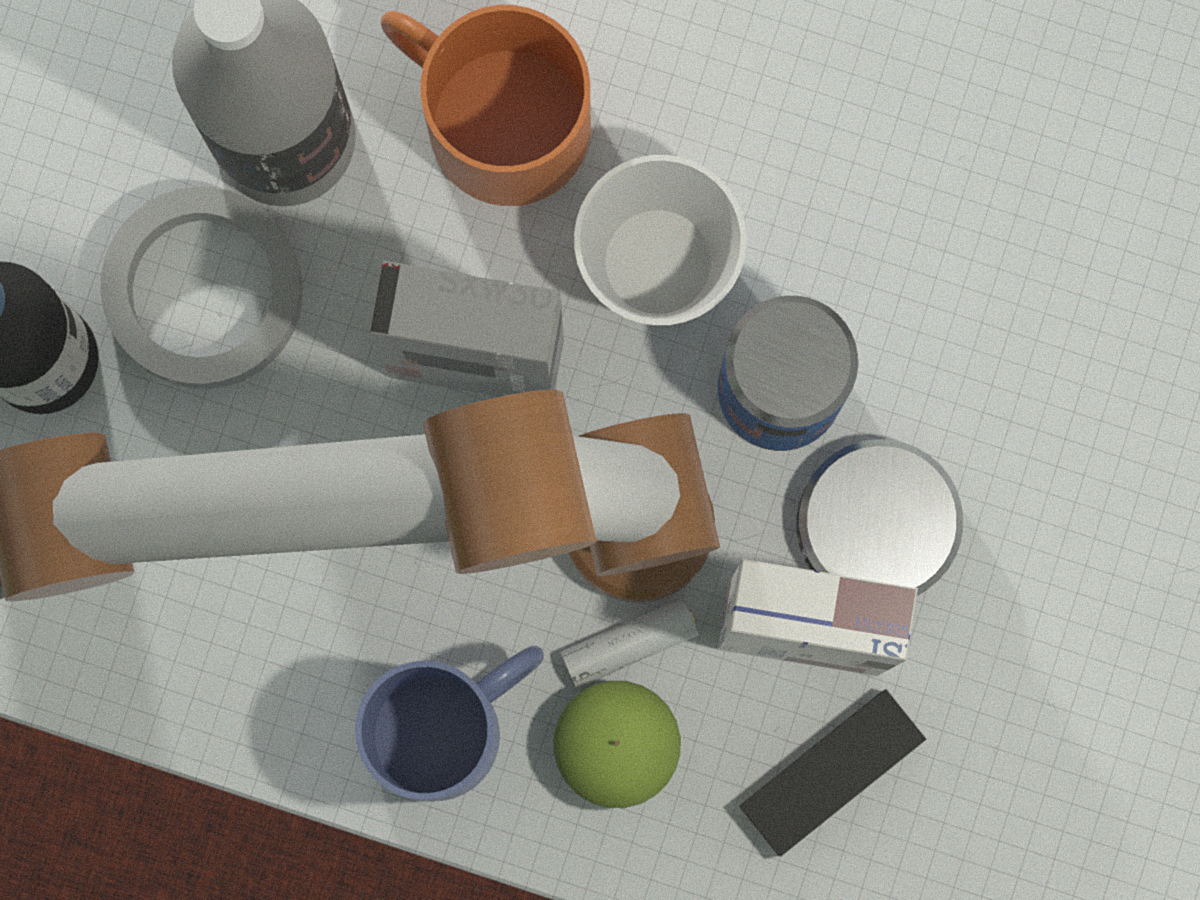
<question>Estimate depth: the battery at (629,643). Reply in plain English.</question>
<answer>I'd say 189 cm.</answer>
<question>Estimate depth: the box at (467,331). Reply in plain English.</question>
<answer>I'd say 175 cm.</answer>
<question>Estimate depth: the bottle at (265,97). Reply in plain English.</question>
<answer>I'd say 172 cm.</answer>
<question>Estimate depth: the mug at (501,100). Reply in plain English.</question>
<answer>I'd say 194 cm.</answer>
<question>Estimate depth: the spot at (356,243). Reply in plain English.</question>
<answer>I'd say 193 cm.</answer>
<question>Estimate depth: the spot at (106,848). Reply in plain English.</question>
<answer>I'd say 269 cm.</answer>
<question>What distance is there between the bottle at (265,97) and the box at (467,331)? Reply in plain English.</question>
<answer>Straight line: 15 cm.</answer>
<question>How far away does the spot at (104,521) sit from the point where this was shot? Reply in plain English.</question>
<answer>It's 161 cm away.</answer>
